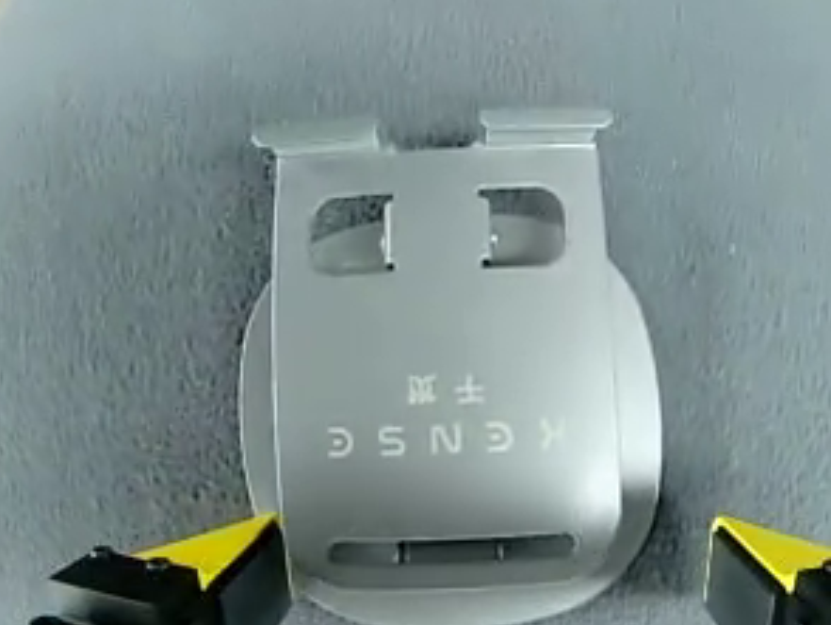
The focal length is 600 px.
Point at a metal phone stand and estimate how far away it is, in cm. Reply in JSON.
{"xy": [445, 400], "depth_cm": 9.7}
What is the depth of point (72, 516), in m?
0.107
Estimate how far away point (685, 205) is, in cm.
12.0
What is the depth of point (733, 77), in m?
0.124
